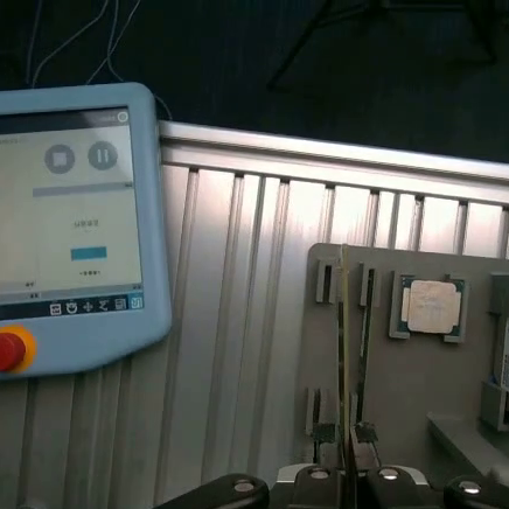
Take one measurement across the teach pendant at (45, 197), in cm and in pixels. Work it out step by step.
Actual size ≈ 22.7 cm
Endpoints: (39, 89), (56, 374)
Size in pixels = √((56 − 39)² + (374 − 89)²) = 286 px
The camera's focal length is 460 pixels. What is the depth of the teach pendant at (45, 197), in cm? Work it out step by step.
Distance = focal length × actual size ÷ size in pixels = 460 × 22.7 ÷ 286 = 36.5 cm
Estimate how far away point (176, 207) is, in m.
0.397
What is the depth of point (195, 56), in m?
1.186
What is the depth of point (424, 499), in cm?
9.6
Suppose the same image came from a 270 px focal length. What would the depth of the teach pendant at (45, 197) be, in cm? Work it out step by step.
Distance = focal length × actual size ÷ size in pixels = 270 × 22.7 ÷ 286 = 21.4 cm
